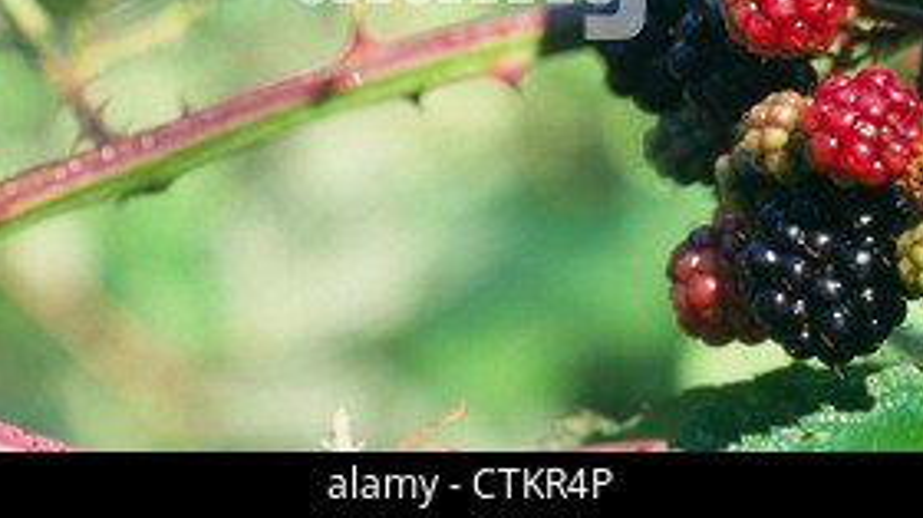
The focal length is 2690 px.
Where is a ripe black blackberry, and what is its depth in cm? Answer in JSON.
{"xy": [829, 268], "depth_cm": 28.1}
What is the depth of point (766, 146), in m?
0.287
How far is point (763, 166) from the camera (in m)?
0.289
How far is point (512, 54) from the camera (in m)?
0.318
